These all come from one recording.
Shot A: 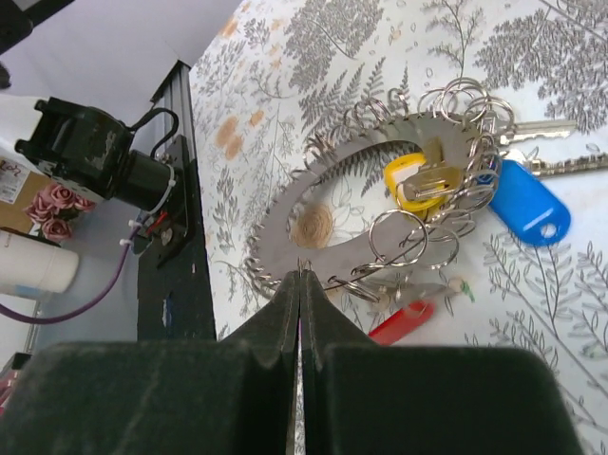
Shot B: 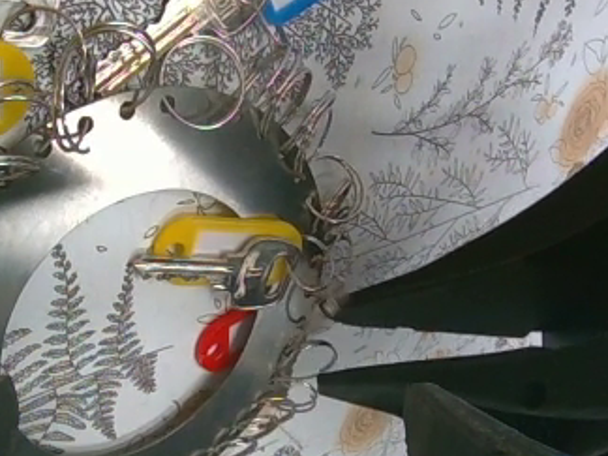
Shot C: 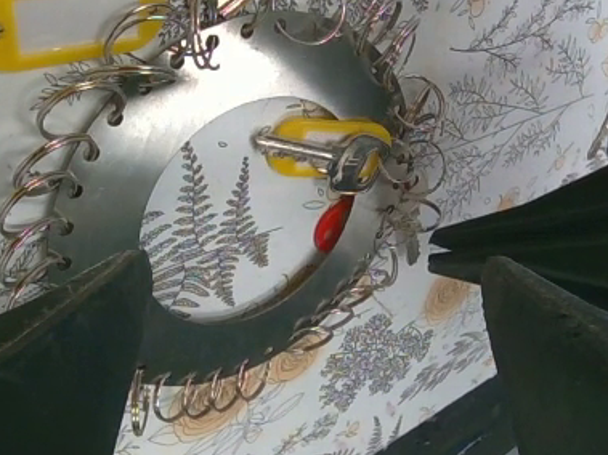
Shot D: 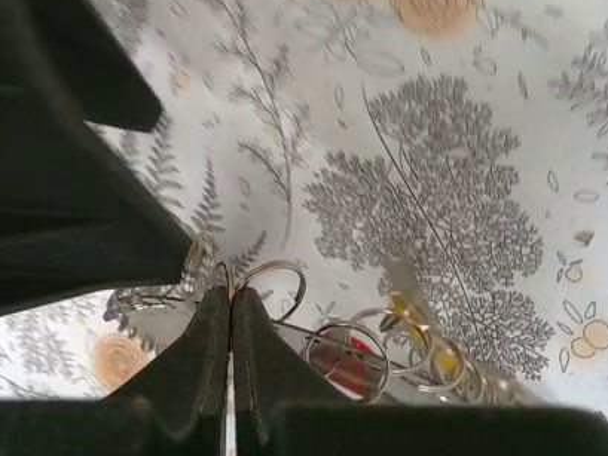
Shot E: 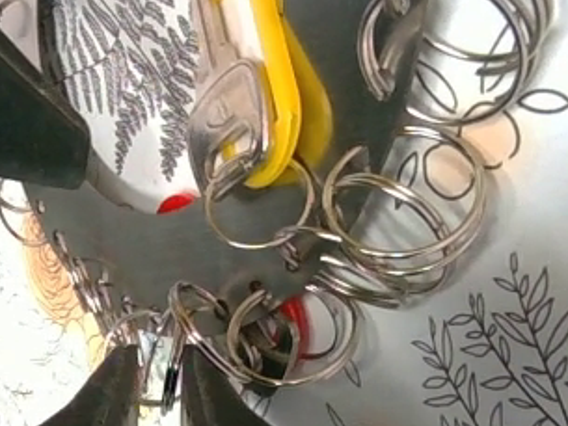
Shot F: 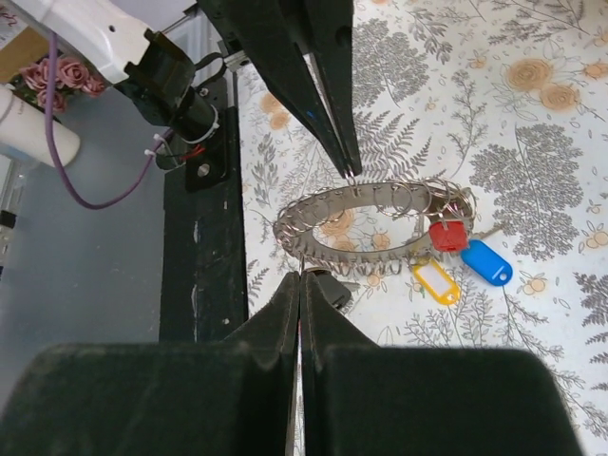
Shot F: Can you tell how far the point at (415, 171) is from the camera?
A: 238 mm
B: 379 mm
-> B
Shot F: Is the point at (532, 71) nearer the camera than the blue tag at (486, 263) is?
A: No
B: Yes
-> A
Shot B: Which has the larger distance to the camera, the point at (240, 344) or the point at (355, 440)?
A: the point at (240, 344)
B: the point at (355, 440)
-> B
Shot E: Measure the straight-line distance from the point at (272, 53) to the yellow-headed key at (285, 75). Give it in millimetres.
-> 5 mm.
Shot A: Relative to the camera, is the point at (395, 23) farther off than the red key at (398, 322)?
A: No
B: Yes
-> B
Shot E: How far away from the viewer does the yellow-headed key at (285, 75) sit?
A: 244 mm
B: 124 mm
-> B
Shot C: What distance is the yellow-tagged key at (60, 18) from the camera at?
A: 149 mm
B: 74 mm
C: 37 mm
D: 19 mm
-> A
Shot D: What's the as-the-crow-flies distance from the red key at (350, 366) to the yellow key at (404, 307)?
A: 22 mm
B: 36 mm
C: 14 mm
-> B
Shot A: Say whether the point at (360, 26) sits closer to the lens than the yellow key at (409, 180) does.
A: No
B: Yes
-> A
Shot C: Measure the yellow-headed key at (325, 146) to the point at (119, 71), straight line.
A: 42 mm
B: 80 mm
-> B
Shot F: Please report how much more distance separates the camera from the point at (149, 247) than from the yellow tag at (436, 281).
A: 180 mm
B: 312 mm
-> A
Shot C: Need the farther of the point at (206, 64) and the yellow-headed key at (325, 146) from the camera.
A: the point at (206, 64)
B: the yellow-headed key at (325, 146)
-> B
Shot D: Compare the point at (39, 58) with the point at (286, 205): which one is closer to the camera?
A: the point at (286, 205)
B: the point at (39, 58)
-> B
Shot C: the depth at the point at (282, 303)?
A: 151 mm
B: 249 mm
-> B
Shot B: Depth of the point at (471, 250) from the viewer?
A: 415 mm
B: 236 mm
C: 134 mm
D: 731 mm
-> B
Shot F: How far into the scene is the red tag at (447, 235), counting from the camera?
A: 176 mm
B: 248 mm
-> B
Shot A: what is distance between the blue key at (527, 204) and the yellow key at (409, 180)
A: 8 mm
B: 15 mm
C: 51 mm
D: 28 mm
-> C
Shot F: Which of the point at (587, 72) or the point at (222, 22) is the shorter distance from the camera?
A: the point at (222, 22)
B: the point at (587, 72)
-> A
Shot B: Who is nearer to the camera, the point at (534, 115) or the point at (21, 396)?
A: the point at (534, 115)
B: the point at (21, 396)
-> B
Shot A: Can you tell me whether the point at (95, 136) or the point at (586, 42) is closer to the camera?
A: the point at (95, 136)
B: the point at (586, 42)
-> B
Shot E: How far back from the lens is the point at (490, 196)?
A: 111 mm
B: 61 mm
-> A
